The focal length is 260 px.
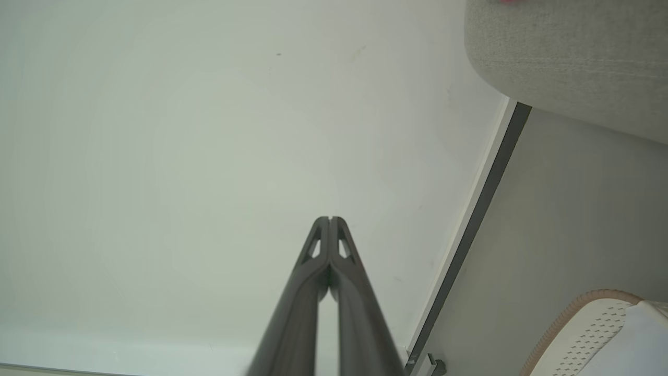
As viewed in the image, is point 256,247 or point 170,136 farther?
point 256,247

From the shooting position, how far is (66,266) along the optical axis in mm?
744

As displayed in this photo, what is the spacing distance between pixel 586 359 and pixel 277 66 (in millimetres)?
752

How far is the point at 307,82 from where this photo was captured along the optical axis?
1.790 feet

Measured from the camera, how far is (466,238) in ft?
2.53

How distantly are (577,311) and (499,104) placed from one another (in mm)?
469

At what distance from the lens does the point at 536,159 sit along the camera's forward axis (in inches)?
22.62

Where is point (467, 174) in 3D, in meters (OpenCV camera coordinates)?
(0.358, -0.091, 0.674)

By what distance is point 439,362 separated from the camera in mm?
879

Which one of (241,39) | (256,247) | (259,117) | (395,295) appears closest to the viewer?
(241,39)

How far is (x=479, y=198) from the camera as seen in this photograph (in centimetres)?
69.9

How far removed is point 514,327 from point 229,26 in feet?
3.03

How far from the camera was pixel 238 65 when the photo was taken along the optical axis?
20.55 inches

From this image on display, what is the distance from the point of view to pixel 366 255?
2.607ft

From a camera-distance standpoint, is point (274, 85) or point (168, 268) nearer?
point (274, 85)

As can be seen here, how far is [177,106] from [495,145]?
29.87 inches

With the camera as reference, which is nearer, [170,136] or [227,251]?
[170,136]

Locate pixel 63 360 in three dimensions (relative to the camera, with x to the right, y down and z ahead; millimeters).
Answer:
(-1146, 646, 992)

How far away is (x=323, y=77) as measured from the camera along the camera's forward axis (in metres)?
0.54

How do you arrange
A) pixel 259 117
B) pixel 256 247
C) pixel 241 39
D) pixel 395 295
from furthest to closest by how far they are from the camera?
1. pixel 395 295
2. pixel 256 247
3. pixel 259 117
4. pixel 241 39

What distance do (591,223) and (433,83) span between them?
0.41m

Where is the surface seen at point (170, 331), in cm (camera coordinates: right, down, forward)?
(-60.5, 45.8, 92.2)

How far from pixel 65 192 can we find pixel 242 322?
2.143 ft
